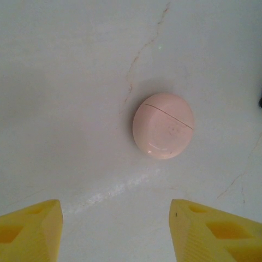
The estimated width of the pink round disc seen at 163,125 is 5 cm.
